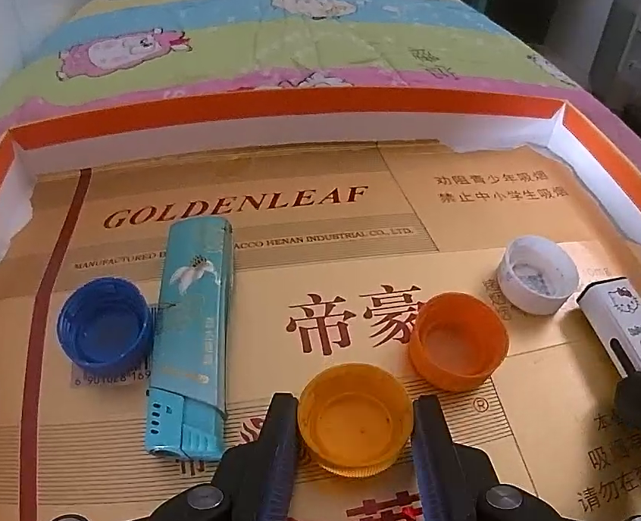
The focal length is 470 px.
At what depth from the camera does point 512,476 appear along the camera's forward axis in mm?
120

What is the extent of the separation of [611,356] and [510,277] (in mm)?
49

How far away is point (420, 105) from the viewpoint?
228 mm

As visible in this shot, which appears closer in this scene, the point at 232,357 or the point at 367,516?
the point at 367,516

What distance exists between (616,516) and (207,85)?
1.026 feet

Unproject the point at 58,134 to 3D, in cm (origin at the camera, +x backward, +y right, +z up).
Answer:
(-19.7, -12.8, 6.2)

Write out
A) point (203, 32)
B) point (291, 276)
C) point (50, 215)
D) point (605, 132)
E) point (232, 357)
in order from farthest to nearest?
point (203, 32) > point (605, 132) > point (50, 215) > point (291, 276) > point (232, 357)

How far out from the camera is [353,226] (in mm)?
189

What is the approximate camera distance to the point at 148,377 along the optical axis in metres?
0.134

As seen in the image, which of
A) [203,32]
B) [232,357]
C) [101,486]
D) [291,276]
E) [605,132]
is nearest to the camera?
[101,486]

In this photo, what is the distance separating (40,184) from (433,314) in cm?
19.7

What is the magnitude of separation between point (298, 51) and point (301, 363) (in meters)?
0.275

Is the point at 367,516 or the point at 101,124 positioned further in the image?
the point at 101,124

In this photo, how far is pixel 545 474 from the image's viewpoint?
12.0 cm

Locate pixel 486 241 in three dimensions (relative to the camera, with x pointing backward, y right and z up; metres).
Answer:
(-0.187, 0.069, 0.009)

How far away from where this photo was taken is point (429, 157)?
23.1 cm

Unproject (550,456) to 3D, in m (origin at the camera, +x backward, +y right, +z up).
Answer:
(-0.124, 0.071, -0.061)

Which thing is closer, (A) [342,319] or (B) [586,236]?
(A) [342,319]

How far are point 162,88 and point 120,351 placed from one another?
0.212 m

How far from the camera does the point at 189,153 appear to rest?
22.0cm

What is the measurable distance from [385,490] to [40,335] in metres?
0.123

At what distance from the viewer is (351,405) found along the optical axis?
4.89 inches

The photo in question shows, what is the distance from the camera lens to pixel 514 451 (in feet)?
0.410
